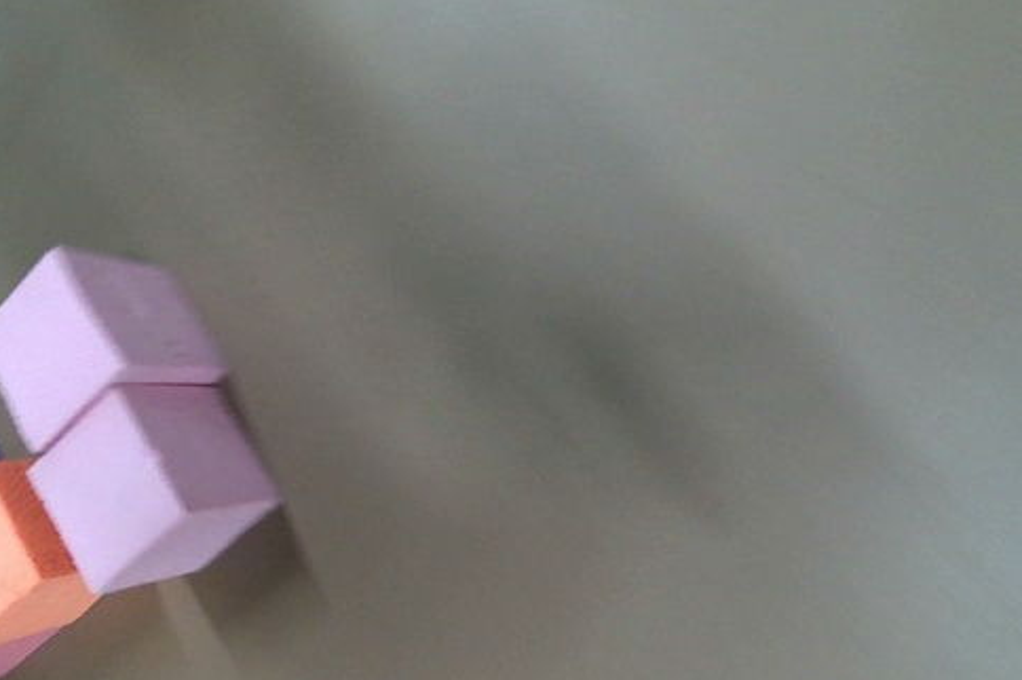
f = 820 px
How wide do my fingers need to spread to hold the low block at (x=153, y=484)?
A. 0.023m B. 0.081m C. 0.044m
B.
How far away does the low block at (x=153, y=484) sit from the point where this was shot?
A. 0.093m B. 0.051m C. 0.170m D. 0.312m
D.
